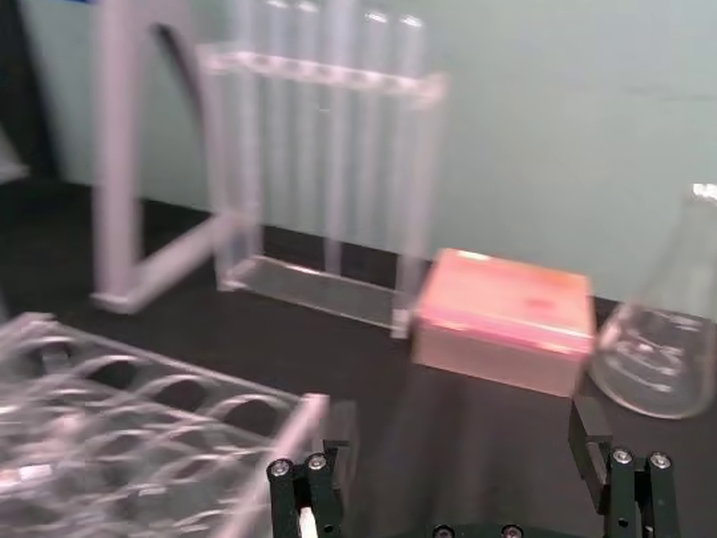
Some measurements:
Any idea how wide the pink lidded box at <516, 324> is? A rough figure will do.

Approximately 5 inches

